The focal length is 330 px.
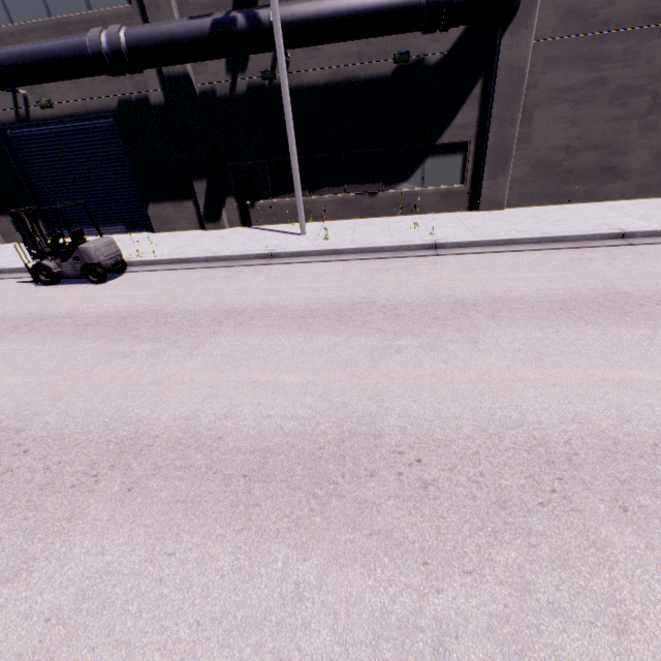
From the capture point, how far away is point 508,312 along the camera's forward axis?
20.8 feet

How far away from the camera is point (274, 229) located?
13.1 m

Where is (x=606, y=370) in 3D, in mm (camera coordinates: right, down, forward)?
(3922, 564, 4691)

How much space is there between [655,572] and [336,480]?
2693 mm

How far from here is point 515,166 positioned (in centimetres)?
1193

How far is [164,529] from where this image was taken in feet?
10.7

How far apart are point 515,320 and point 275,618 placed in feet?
18.8

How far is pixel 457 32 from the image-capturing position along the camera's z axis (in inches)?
404

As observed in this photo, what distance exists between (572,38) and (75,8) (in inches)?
629

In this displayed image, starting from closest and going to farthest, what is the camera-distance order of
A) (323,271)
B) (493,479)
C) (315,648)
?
1. (315,648)
2. (493,479)
3. (323,271)

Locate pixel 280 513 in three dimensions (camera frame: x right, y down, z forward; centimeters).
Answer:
(-50, 183, 329)

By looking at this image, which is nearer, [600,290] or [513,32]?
[600,290]

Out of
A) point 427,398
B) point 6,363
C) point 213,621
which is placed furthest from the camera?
point 6,363

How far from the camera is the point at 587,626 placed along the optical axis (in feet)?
7.79

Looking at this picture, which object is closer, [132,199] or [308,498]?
[308,498]

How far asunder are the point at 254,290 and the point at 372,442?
5619mm

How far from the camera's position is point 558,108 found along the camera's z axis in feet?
36.0

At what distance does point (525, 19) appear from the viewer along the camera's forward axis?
980 centimetres

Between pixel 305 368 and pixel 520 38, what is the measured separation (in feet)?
40.1

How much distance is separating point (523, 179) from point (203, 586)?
14.6m

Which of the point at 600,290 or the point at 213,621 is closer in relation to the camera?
the point at 213,621

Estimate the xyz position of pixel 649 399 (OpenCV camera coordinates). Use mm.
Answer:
(4011, 865, 4160)

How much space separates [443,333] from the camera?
5.92 m
